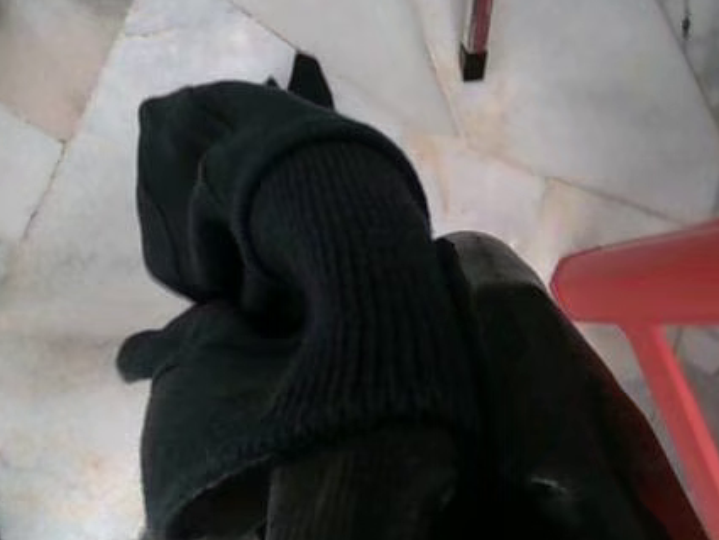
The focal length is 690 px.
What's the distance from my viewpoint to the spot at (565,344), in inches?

The spot at (565,344) sits about 2.6 in away.

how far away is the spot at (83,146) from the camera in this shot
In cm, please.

Maybe 66.9 cm.

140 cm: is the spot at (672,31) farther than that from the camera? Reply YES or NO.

NO

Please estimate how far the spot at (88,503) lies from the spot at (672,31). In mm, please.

It comes to 758 mm.

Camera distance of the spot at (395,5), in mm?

Close to 709 mm.

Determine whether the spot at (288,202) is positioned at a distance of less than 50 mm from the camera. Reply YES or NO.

NO

